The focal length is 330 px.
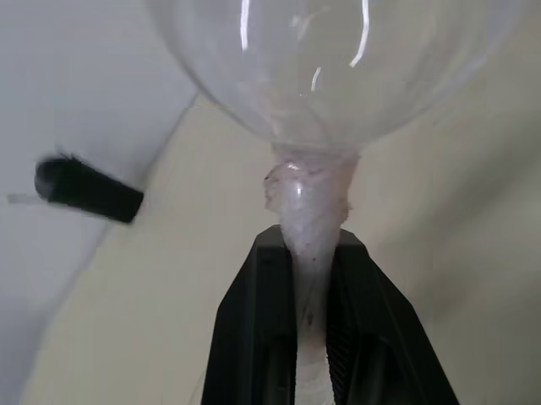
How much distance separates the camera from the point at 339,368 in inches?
2.61

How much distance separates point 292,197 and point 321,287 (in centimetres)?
2.2

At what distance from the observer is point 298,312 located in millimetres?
74

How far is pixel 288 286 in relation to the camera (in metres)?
0.065

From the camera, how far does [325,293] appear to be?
0.244ft

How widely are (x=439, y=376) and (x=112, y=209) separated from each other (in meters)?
0.519

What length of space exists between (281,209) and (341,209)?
13 millimetres

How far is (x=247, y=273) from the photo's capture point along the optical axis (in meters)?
0.069

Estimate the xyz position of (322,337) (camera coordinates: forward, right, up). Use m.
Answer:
(0.076, 0.013, -0.031)

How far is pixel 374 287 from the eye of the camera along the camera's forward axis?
2.63 inches

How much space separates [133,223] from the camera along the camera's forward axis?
538 millimetres

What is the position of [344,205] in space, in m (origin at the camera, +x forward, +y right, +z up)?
(0.070, 0.017, -0.001)

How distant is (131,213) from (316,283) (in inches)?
19.88

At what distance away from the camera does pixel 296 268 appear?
0.072 metres

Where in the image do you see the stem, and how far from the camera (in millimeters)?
(310,221), 68 millimeters
